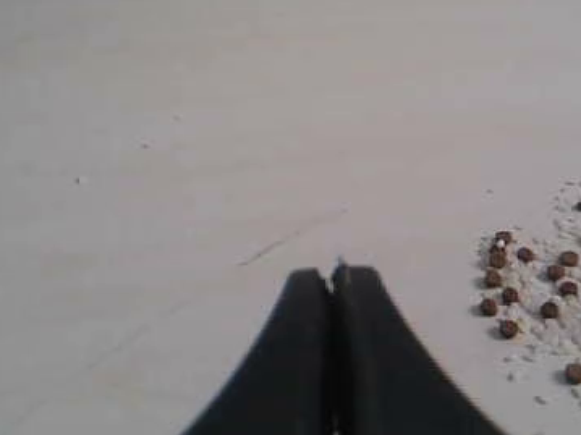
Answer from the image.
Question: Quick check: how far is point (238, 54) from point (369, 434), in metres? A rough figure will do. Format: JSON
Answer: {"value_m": 0.49}

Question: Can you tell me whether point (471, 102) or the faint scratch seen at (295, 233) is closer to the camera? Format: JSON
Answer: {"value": "faint scratch seen at (295, 233)"}

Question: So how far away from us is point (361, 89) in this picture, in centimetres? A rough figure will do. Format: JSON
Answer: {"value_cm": 50}

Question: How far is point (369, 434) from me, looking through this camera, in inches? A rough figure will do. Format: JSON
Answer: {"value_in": 3}

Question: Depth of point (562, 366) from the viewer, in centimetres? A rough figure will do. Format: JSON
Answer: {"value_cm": 33}

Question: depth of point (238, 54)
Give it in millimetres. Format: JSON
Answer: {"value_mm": 550}

